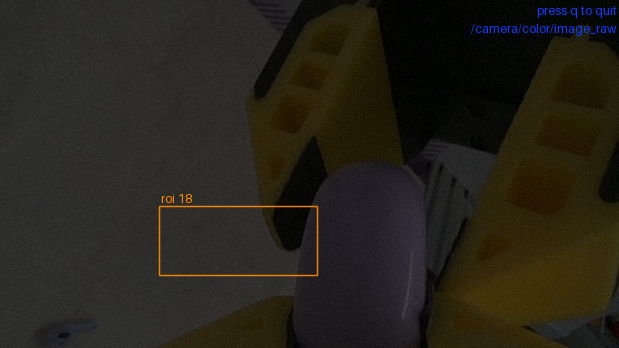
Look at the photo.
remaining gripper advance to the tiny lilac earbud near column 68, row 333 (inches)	6.5
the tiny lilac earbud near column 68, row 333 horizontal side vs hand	left
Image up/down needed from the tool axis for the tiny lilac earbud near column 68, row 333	down
